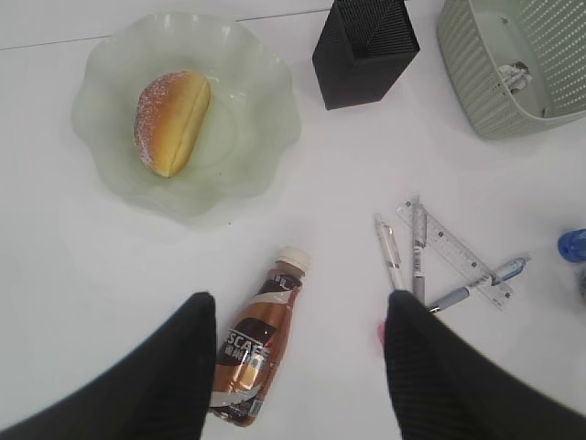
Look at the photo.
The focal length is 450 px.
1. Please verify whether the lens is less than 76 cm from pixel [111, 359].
yes
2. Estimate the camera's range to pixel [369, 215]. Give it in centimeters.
approx. 51.2 cm
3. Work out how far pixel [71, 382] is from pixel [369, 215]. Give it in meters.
approx. 0.340 m
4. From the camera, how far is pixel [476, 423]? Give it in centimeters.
approx. 6.6 cm
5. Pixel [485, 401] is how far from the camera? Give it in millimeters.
approx. 71 mm
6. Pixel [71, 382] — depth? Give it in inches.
approx. 16.4 in
